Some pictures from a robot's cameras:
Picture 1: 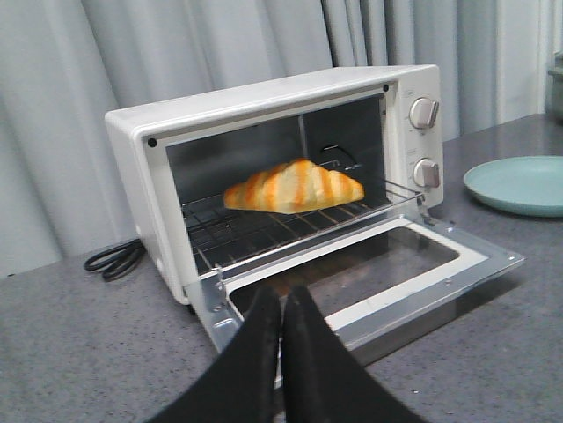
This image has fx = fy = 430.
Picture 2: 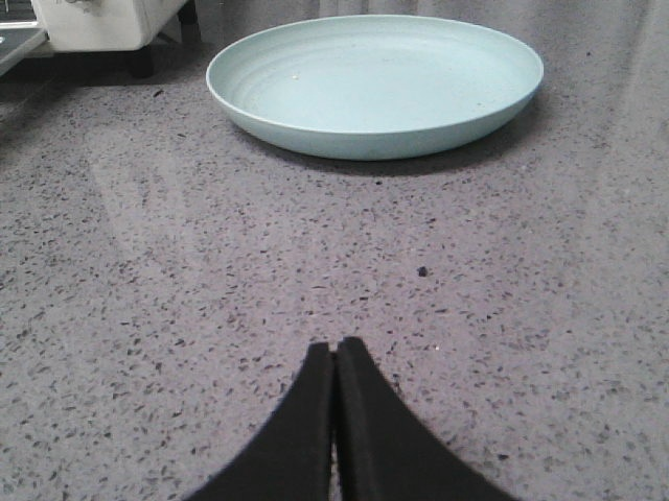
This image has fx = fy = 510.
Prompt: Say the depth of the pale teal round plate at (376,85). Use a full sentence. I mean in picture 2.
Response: In camera coordinates, the pale teal round plate at (376,85) has a depth of 13.8 inches.

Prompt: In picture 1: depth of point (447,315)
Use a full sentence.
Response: The scene depth at point (447,315) is 15.3 inches.

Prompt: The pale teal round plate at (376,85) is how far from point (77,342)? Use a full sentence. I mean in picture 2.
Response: The distance from point (77,342) to the pale teal round plate at (376,85) is 9.9 inches.

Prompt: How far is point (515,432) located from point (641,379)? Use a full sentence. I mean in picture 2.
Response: The distance from point (515,432) to point (641,379) is 1.8 inches.

